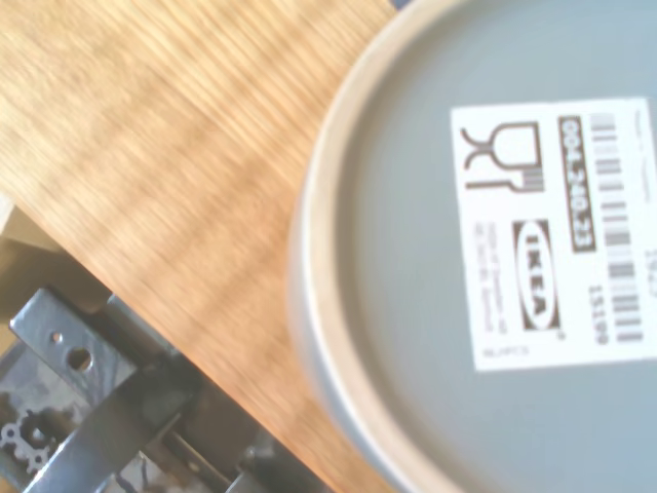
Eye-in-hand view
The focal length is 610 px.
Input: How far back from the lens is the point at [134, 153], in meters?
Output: about 0.167 m
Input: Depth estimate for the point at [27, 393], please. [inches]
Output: about 9.6 in
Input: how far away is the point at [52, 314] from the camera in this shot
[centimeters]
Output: about 23.4 cm
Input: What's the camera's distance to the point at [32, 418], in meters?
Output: about 0.239 m
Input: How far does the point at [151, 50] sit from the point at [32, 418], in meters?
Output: about 0.153 m
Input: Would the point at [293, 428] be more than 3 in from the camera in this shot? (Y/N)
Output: Y
